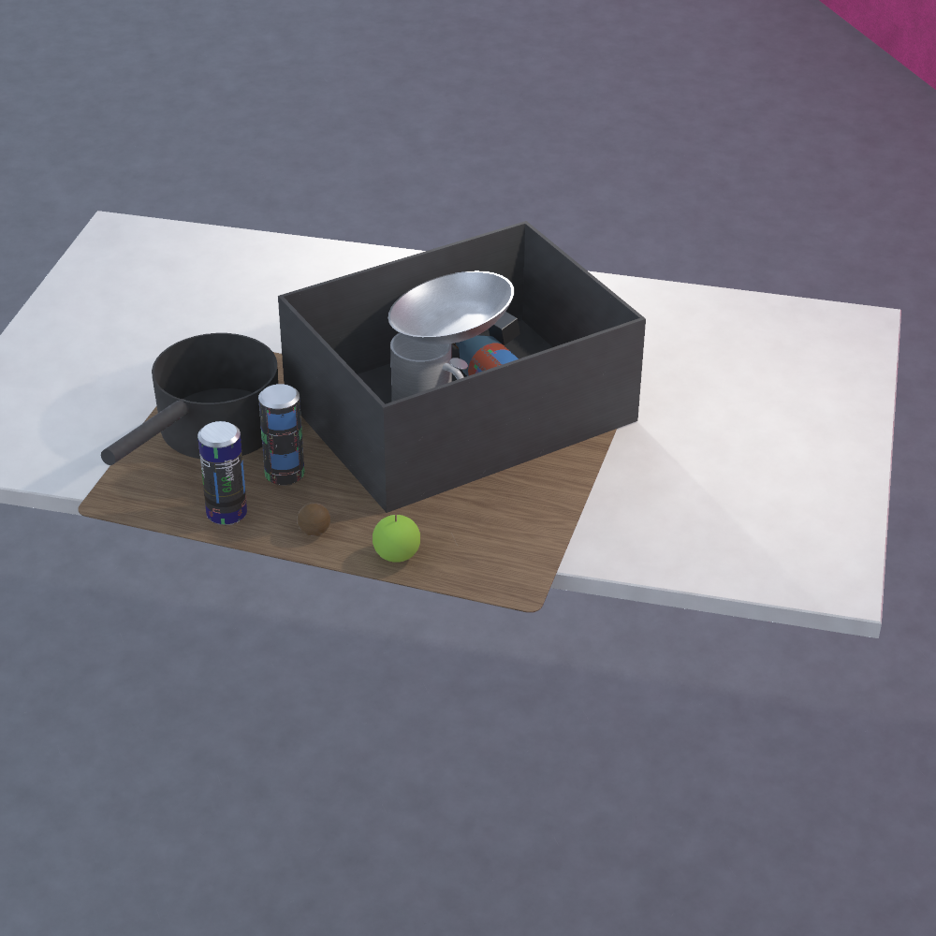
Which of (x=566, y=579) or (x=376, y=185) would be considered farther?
(x=376, y=185)

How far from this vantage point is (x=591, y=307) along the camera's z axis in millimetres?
2486

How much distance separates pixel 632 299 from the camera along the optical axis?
2733mm

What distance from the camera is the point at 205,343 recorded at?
248.4cm

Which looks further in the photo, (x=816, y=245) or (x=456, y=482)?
(x=816, y=245)

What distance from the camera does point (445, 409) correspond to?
2275mm

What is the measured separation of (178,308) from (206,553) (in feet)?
2.840

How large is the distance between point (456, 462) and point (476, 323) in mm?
225

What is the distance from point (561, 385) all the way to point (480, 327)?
0.438 feet

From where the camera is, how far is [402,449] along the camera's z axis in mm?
2274

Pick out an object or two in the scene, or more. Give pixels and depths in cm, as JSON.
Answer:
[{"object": "bowl", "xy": [451, 307], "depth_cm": 250.4}, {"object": "pot", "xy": [204, 381], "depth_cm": 252.0}]

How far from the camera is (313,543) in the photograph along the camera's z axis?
2273 mm

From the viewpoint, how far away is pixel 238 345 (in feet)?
8.160

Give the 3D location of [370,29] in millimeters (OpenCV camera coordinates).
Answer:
(-296, -1327, 5380)

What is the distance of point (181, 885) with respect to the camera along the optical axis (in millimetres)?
2830

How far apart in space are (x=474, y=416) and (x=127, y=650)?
1.204m

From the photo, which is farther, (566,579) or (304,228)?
(304,228)

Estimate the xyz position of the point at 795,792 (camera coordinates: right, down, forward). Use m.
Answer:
(0.550, 0.546, 2.992)
